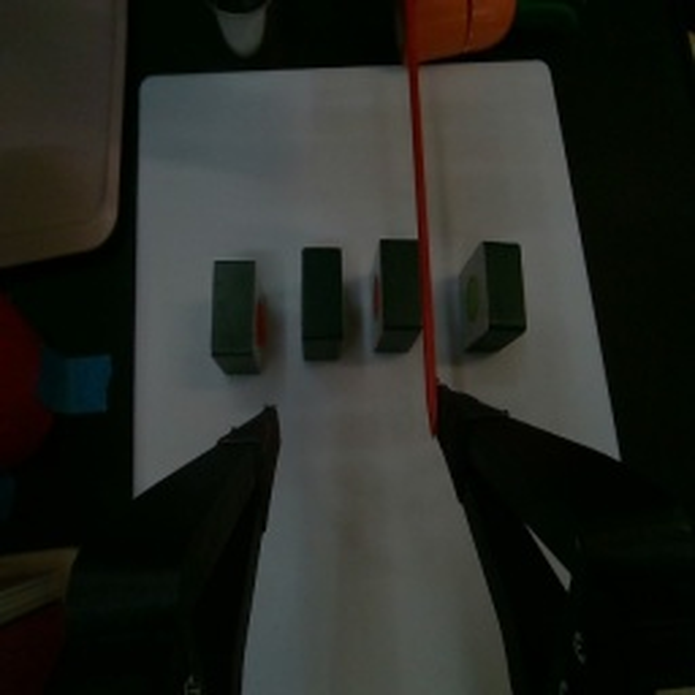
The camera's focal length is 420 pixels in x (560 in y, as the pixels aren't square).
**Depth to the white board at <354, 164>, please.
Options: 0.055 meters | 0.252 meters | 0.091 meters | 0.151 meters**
0.252 meters

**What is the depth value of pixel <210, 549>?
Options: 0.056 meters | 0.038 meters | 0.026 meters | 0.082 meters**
0.082 meters

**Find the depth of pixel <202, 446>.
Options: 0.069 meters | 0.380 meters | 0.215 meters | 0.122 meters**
0.215 meters

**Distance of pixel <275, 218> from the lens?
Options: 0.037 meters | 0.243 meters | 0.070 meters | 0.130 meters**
0.243 meters

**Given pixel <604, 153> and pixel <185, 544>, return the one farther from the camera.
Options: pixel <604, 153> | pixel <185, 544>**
pixel <604, 153>

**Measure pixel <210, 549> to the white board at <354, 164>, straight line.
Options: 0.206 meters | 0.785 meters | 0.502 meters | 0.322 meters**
0.206 meters

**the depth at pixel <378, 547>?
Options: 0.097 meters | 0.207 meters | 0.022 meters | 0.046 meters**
0.207 meters

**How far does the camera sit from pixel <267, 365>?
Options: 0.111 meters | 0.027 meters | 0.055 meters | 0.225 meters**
0.225 meters

